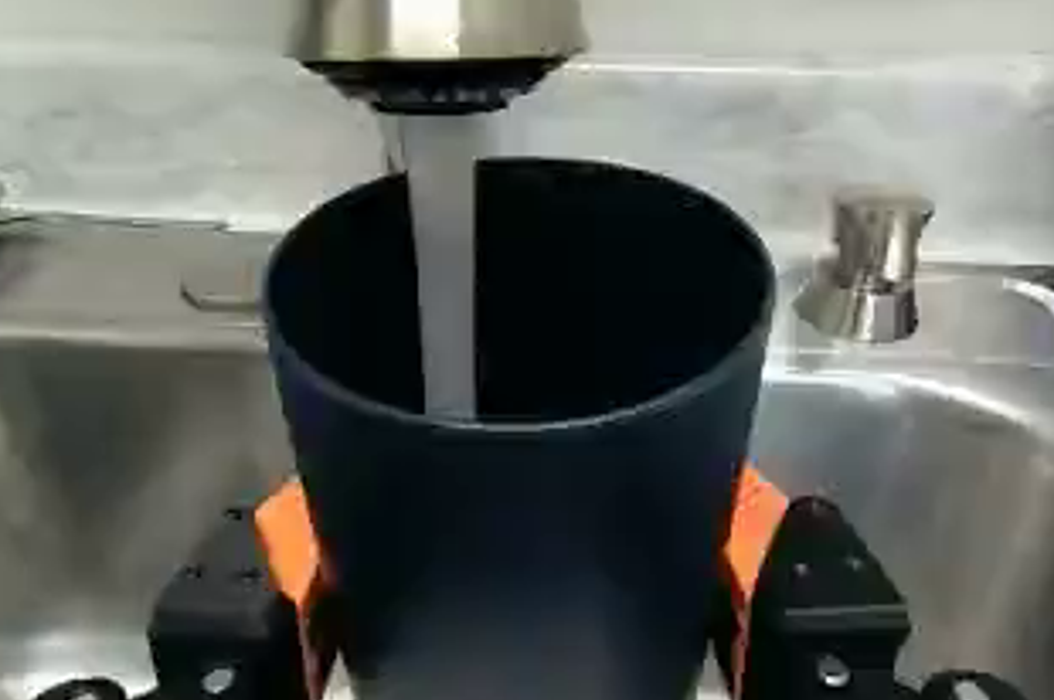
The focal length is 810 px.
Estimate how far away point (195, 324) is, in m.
0.379
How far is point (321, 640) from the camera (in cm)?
15.0
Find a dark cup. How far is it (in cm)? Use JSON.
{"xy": [528, 548], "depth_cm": 9.4}
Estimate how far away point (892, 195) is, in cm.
34.8
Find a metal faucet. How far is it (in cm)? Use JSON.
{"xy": [861, 293], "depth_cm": 35.1}
